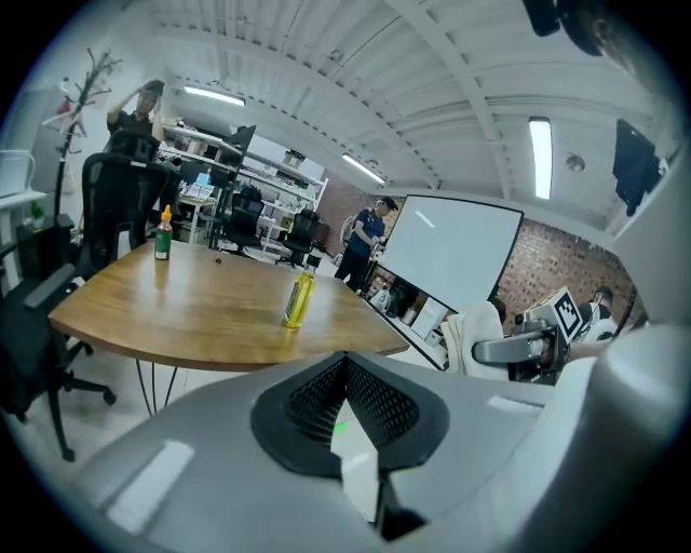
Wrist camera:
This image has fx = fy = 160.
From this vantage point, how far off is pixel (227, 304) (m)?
0.381 m
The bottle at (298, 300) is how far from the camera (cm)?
40.3 cm
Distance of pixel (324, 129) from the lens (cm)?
282.4 cm
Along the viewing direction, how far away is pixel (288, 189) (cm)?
310.8 cm
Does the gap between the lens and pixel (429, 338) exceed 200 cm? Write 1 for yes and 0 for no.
1
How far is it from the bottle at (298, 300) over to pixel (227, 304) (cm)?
20.1 cm
